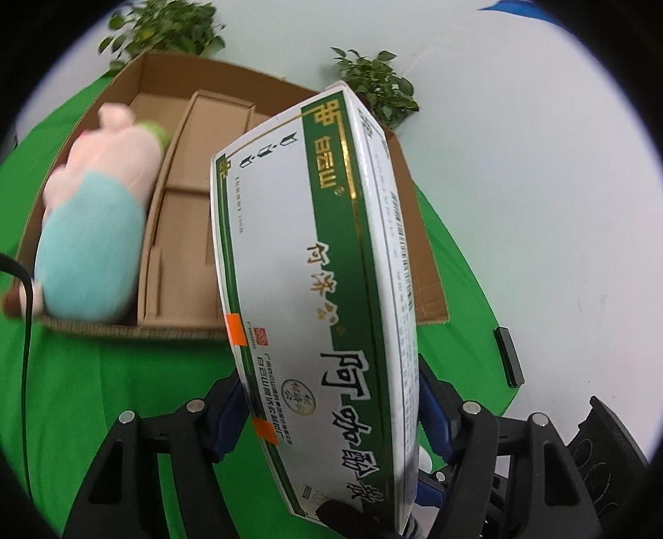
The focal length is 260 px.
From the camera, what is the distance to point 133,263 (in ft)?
0.438

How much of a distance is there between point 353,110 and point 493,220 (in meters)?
0.763

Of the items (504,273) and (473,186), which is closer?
(504,273)

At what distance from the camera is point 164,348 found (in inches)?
7.19

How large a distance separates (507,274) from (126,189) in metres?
0.800

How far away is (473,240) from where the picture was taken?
69.7 cm

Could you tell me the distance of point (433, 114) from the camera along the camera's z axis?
0.800 m

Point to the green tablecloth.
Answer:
[95, 398]

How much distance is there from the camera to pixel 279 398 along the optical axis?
83 millimetres

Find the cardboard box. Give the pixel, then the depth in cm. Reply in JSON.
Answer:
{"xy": [431, 286], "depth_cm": 33.5}

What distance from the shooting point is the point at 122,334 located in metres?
0.117

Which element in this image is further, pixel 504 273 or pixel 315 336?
pixel 504 273

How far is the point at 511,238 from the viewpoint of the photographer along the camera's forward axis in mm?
590

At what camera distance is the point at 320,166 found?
0.066 metres

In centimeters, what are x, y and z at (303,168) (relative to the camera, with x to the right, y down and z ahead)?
(-0.8, -3.4, 6.8)

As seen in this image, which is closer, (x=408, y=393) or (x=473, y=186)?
(x=408, y=393)

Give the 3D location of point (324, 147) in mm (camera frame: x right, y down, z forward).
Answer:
(-2, -39, 64)

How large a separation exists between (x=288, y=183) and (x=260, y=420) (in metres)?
0.088

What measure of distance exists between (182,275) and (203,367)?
3.22 inches
